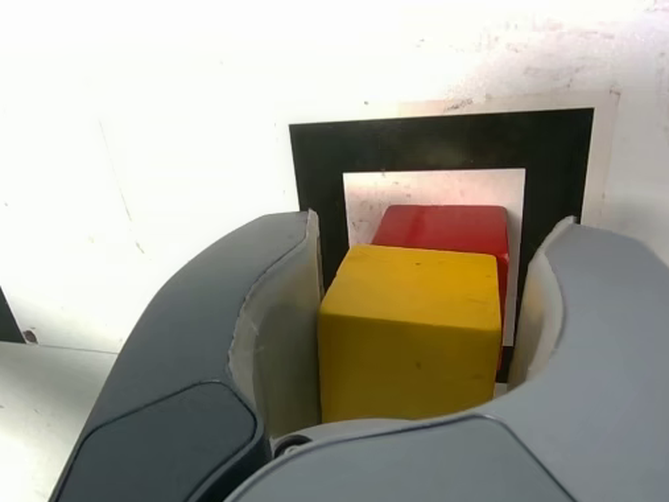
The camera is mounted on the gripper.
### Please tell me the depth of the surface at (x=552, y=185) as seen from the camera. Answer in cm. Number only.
17.0

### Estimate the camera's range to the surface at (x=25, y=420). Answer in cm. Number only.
30.4

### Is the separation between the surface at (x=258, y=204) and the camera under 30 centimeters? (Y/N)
Y.

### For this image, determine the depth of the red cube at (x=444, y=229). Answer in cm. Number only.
16.5

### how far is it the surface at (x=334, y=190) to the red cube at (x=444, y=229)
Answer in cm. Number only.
4.5

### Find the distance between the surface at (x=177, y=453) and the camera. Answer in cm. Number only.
6.3

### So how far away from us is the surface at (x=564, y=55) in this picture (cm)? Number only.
15.3

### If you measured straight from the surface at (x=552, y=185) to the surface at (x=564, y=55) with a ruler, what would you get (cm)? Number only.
3.9

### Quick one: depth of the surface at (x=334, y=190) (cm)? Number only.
18.9

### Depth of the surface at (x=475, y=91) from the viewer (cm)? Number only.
16.3

